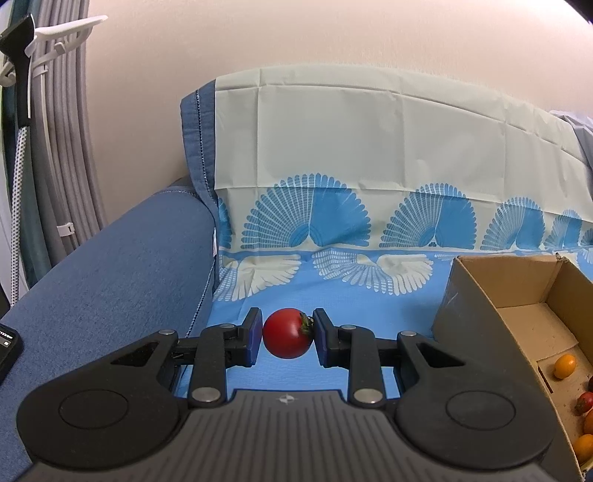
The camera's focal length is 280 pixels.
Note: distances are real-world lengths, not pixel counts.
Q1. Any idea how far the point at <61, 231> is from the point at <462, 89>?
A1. 40.7in

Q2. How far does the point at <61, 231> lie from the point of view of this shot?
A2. 19.5in

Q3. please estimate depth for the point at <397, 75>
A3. 19.5in

